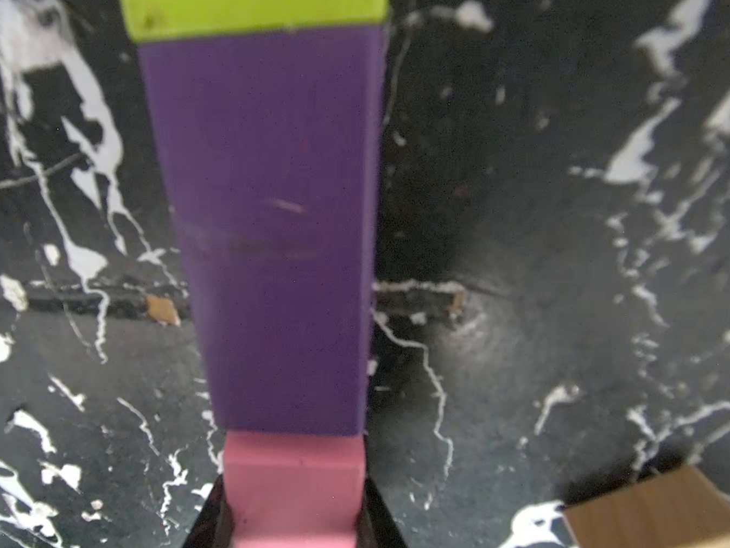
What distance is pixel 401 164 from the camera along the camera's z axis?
61 mm

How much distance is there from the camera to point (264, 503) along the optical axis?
72mm

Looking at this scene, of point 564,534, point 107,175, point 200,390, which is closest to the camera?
point 107,175

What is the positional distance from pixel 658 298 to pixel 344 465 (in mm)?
62

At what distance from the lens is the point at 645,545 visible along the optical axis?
0.087 metres

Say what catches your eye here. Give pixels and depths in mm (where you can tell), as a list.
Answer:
- pink block [291,472]: 68 mm
- tan block [674,540]: 85 mm
- purple block [269,222]

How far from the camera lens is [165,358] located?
75 millimetres

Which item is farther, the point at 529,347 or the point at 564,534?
the point at 564,534

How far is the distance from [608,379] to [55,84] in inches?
4.43

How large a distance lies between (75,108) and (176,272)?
0.100 feet

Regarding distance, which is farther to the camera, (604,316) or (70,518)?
(70,518)

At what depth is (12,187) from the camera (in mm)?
57

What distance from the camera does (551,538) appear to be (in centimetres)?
10.4

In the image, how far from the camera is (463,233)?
6.6cm

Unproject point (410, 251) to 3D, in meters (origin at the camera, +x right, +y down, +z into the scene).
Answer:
(0.007, -0.004, 0.067)

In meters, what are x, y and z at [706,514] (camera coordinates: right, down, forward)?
(0.067, 0.045, 0.086)

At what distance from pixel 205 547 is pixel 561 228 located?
0.083 m

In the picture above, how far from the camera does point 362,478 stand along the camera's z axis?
0.070 meters
